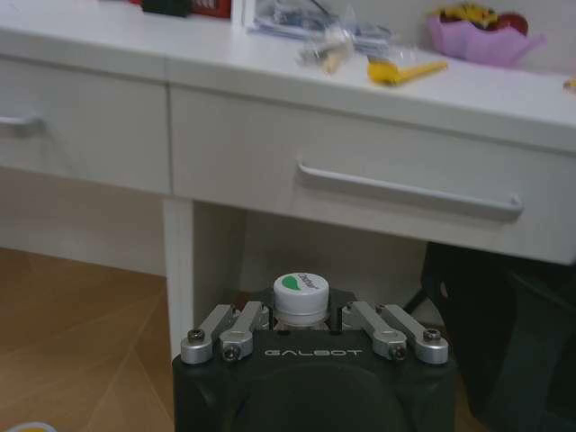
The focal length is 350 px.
Looking through the camera, the drawer at (360, 184) is about 13.9 inches away.
The range from the camera to pixel (269, 164) is 14.3 inches.
The silver bar handle at (409, 191) lies at roughly 13.9 inches from the camera.
Between the drawer at (360, 184) and the silver bar handle at (409, 191), the distance is 2.0 inches.
The 3D distance between pixel (82, 116) and pixel (143, 115) comes to 2.5 inches.
Pixel (82, 116) lies at roughly 14.0 inches from the camera.
Pixel (155, 114) sits 13.8 inches from the camera.
Pixel (71, 263) lies at roughly 43.0 inches from the camera.
